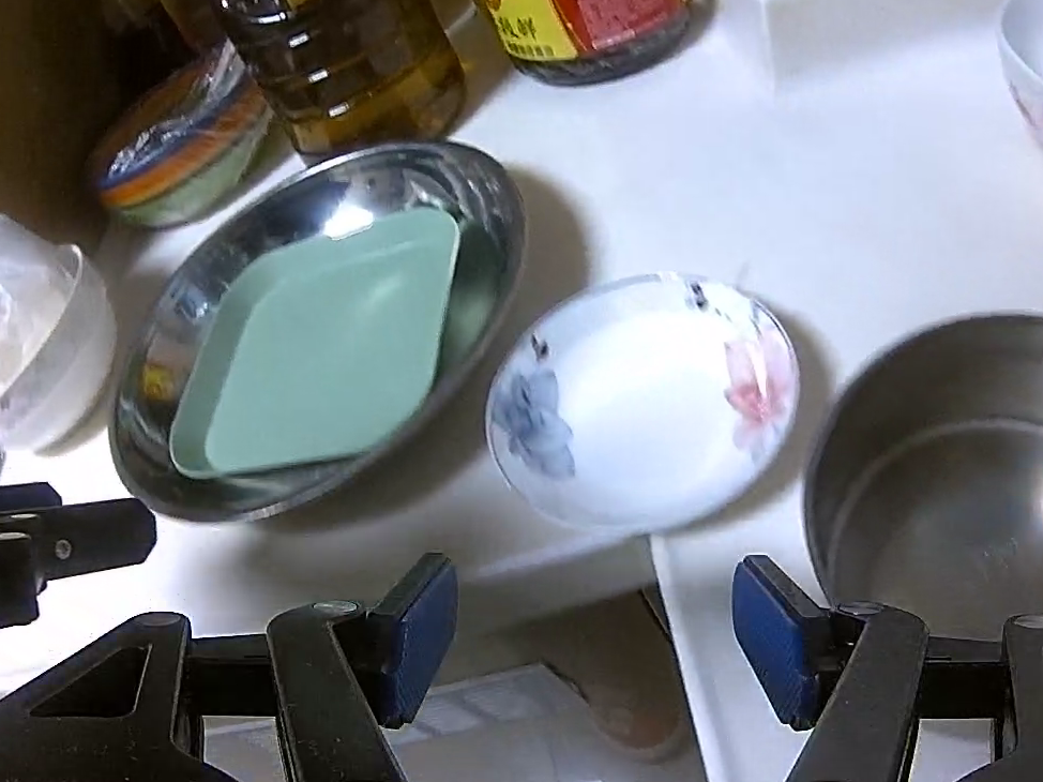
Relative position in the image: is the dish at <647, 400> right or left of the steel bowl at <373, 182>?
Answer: right
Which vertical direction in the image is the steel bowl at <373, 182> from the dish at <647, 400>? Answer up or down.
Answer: up
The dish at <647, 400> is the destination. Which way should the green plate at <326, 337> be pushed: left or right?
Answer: right
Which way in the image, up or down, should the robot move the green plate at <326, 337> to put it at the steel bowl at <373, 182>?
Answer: up
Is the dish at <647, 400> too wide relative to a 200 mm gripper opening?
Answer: no
